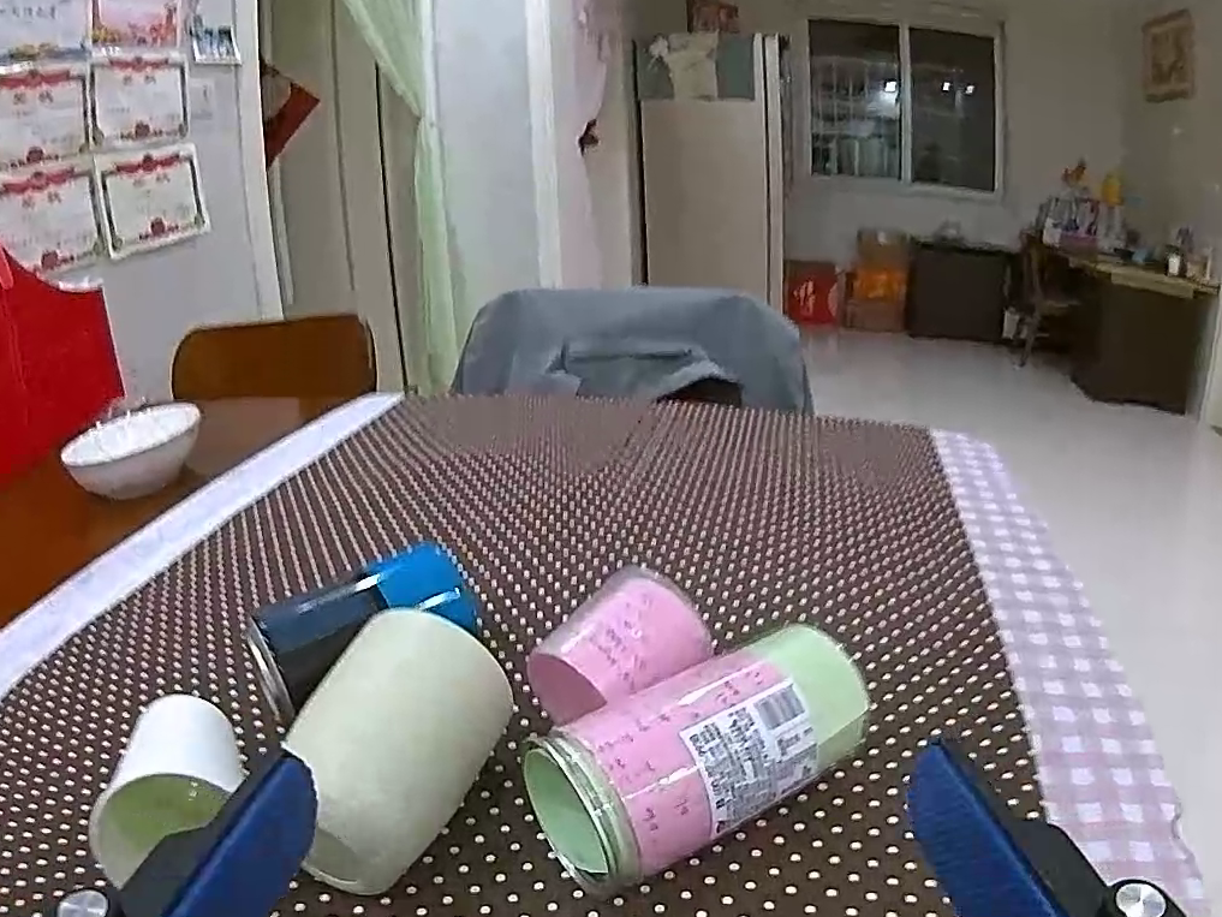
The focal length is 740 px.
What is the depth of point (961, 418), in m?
2.851
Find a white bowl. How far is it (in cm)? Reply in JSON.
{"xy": [136, 453], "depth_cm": 62.3}
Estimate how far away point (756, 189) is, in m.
3.434
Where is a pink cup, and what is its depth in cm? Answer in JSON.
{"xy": [637, 632], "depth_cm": 33.3}
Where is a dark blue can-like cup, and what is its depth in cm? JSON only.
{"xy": [296, 638], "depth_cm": 32.6}
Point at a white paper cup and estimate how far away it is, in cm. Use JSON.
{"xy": [183, 768], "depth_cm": 23.2}
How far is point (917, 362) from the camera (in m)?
3.650
